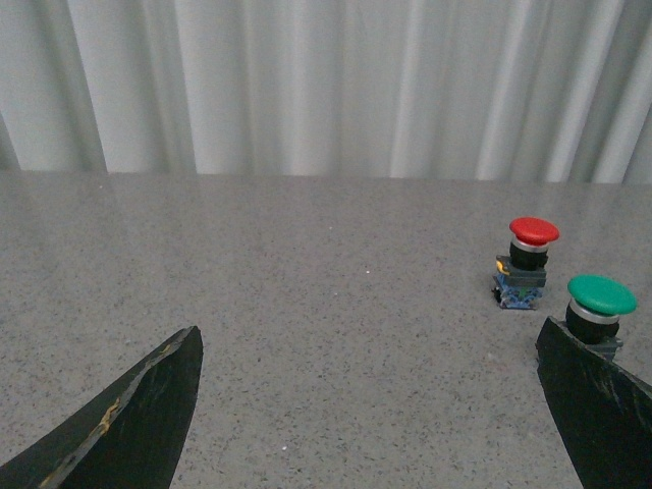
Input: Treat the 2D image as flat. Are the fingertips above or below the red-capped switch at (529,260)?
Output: below
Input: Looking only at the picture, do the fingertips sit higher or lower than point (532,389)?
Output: higher
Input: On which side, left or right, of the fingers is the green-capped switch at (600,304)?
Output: right
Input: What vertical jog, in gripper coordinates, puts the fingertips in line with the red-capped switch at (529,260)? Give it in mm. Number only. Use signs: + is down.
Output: 107
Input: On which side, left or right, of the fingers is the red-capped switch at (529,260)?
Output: right
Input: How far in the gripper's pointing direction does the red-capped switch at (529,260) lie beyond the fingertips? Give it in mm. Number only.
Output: 212
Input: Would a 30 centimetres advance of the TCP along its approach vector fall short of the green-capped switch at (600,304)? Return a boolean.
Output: false
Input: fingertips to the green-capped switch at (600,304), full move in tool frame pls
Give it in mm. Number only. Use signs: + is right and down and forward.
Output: [163, 85, 123]
